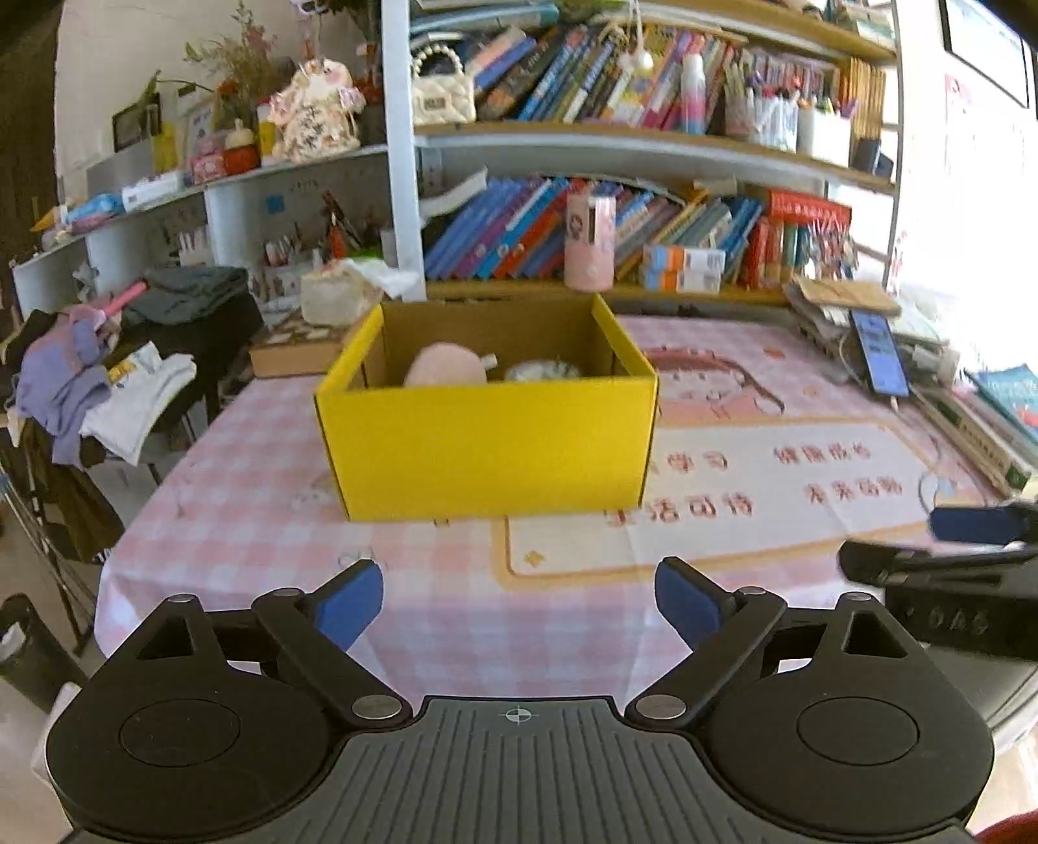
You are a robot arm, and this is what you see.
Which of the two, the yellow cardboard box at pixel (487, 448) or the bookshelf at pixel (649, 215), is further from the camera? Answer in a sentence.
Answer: Comparing the bookshelf at pixel (649, 215) and the yellow cardboard box at pixel (487, 448), the more distant object is the bookshelf.
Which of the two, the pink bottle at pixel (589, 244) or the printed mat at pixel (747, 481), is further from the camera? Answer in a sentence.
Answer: Comparing the printed mat at pixel (747, 481) and the pink bottle at pixel (589, 244), the more distant object is the pink bottle.
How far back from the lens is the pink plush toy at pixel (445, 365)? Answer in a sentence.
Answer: The pink plush toy at pixel (445, 365) is at a depth of 46.1 centimeters.
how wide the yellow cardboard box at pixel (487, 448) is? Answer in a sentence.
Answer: The yellow cardboard box at pixel (487, 448) is approximately 23.7 centimeters in width.
